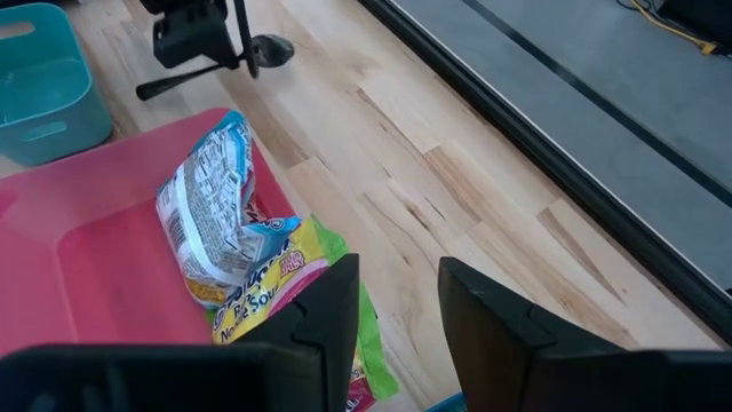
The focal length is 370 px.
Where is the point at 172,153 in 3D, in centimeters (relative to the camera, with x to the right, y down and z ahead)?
(-16.4, -4.6, 31.4)

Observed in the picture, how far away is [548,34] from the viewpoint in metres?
2.00

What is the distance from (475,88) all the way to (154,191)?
348 millimetres

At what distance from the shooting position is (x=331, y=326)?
6.5cm

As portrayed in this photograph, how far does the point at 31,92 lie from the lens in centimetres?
38.2

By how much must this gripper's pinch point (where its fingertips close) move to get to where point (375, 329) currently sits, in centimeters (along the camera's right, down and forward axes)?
(-0.5, 4.3, 8.0)

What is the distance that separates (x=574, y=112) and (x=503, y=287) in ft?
6.37

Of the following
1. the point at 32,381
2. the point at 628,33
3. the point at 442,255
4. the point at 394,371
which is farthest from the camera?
the point at 628,33

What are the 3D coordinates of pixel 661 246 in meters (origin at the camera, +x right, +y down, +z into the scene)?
(0.271, 0.035, 0.337)

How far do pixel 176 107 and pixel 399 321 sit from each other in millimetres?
315

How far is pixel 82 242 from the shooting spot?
0.31m

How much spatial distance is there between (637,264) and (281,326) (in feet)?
1.27

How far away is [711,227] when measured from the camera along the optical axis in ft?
4.77

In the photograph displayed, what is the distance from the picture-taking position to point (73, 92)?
387 mm

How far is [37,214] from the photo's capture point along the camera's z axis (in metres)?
0.28

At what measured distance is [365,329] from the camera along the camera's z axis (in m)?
0.19

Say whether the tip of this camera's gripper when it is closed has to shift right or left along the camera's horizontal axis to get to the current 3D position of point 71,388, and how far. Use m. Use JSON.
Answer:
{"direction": "left", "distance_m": 0.038}

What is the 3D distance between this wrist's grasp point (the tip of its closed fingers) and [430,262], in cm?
22.6

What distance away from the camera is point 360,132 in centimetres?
39.6

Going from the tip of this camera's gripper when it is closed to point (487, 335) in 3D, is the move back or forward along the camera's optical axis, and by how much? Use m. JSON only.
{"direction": "back", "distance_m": 0.038}

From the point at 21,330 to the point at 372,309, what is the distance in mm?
223

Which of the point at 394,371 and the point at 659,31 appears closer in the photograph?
the point at 394,371

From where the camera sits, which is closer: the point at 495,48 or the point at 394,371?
the point at 394,371

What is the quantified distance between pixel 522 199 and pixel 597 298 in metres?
0.11

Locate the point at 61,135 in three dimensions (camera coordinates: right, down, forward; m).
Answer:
(-0.266, -0.063, 0.323)

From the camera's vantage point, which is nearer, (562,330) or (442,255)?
(562,330)

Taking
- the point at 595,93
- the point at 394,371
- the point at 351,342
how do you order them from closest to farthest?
the point at 351,342, the point at 394,371, the point at 595,93
